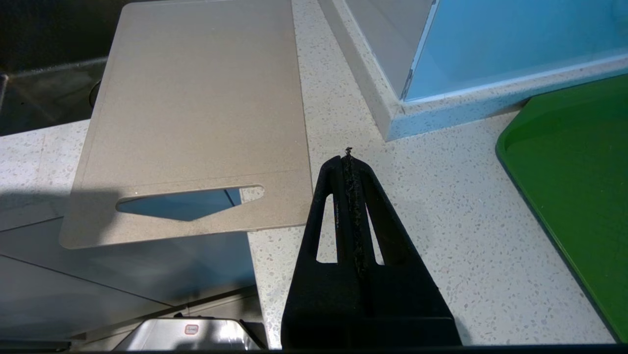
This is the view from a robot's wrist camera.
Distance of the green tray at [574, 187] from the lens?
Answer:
33.9 cm
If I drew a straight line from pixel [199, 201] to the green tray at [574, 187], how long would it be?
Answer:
40.5 cm
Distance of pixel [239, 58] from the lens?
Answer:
42.4 cm
